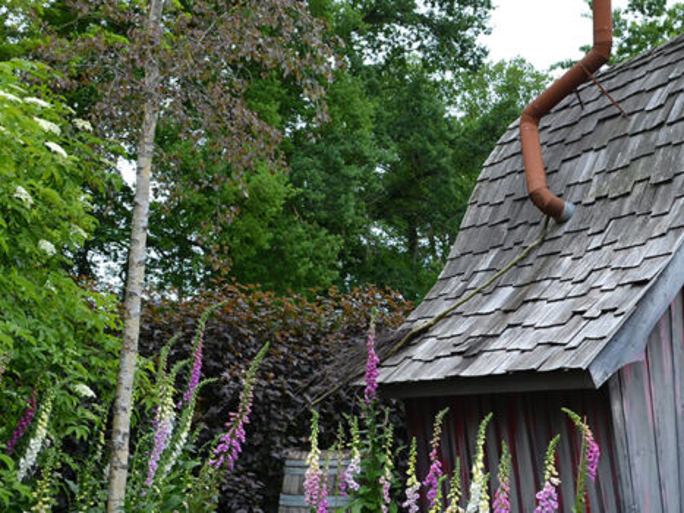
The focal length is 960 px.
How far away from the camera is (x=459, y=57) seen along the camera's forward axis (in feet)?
74.9

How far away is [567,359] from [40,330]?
10.2 ft

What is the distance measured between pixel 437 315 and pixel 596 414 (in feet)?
6.03

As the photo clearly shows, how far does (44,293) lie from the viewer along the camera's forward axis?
6.20 meters

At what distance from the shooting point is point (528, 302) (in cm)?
652

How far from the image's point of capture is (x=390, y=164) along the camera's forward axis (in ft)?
75.2

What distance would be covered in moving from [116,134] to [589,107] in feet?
13.2

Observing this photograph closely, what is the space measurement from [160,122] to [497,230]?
8446mm

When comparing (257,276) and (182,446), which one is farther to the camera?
(257,276)

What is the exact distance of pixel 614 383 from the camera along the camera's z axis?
5.62m

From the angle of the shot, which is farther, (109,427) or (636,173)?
(109,427)

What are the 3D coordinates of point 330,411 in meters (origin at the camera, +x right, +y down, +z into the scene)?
(-0.09, 1.35, 8.48)

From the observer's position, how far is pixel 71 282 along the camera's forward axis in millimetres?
6425

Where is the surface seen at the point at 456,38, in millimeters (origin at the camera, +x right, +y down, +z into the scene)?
(2704, -5158, 22653)

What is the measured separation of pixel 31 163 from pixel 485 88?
2384 cm

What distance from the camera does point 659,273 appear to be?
556 cm

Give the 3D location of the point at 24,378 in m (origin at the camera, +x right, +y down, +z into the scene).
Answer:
(-1.89, 0.73, 6.07)

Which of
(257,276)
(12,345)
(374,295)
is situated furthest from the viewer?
(257,276)

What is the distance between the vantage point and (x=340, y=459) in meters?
4.63

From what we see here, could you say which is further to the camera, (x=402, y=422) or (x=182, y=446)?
(x=402, y=422)

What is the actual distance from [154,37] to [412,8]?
17815 mm

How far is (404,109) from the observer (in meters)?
22.7

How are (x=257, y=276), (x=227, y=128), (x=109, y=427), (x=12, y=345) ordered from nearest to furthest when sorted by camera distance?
(x=12, y=345) < (x=227, y=128) < (x=109, y=427) < (x=257, y=276)
